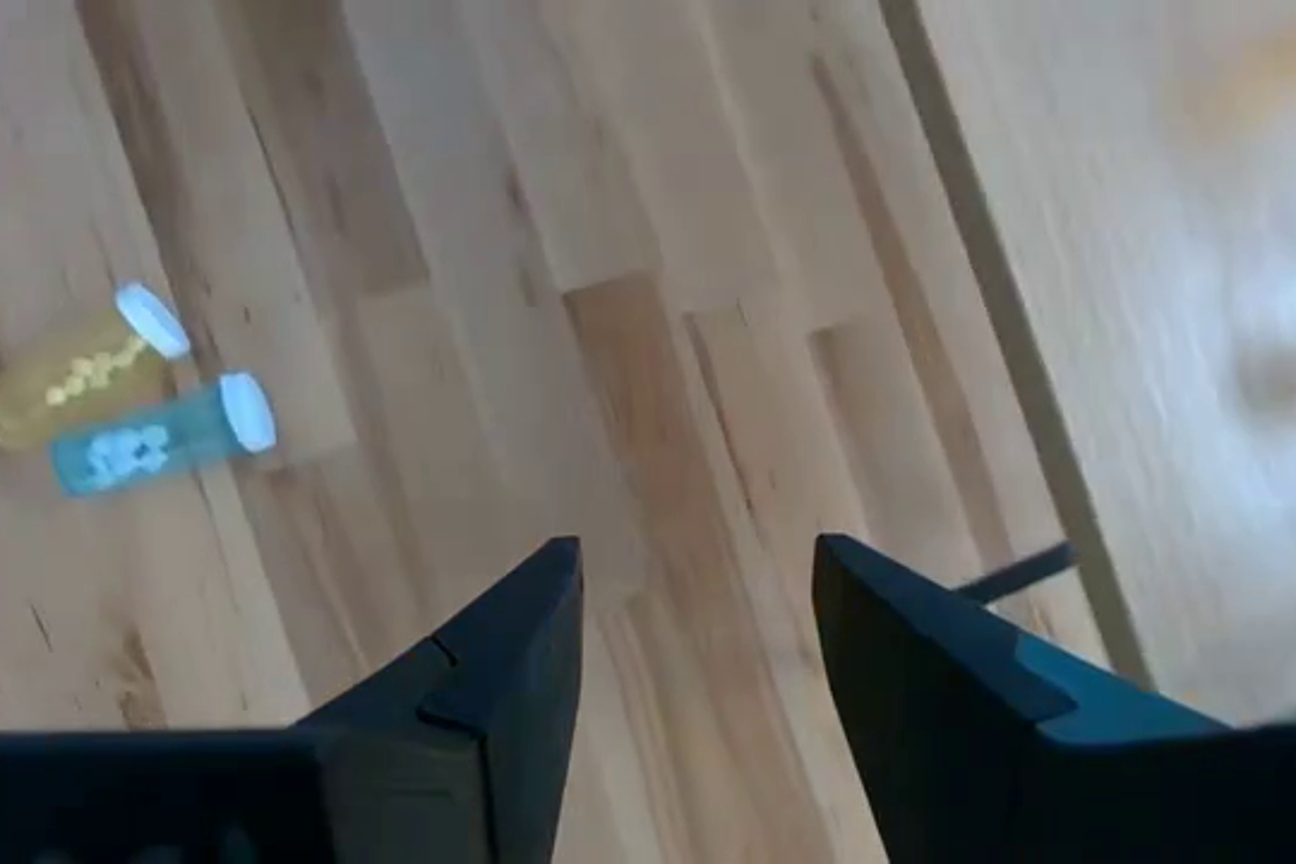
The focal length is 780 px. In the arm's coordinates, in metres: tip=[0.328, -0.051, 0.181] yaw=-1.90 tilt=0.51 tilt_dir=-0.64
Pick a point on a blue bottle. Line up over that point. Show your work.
Blue bottle: pixel (157, 445)
Going straight down, the gripper lands at: (579, 543)
Error right in the image ≈ -0.148 m
Error up in the image ≈ 0.033 m
Image right, in the arm's axes = (cos(yaw), sin(yaw)) = (cos(-1.90), sin(-1.90)) = (-0.323, -0.946)
Image up, in the arm's axes = (-sin(yaw), cos(yaw)) = (0.946, -0.323)
Move = error right × image right + error up × image up = -0.148 × (-0.323, -0.946) + 0.033 × (0.946, -0.323) = (0.079, 0.129) m
New position = tip + move = (0.328, -0.051) + (0.079, 0.129) = (0.407, 0.078) m
Length of the move = √(0.079² + 0.129²) = 0.151 m
Lined up to begin with (within 0.02 m)? 0.151 ≥ 0.02, so no
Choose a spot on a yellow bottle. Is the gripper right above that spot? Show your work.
Yellow bottle: pixel (61, 382)
Going straight down, the gripper lands at: (579, 543)
Error right in the image ≈ -0.180 m
Error up in the image ≈ 0.054 m
Image right, in the arm's axes = (cos(yaw), sin(yaw)) = (cos(-1.90), sin(-1.90)) = (-0.323, -0.946)
Image up, in the arm's axes = (-sin(yaw), cos(yaw)) = (0.946, -0.323)
Move = error right × image right + error up × image up = -0.180 × (-0.323, -0.946) + 0.054 × (0.946, -0.323) = (0.109, 0.153) m
New position = tip + move = (0.328, -0.051) + (0.109, 0.153) = (0.437, 0.102) m
Length of the move = √(0.109² + 0.153²) = 0.188 m
Lined up (within 0.02 m)? 0.188 ≥ 0.02, so no
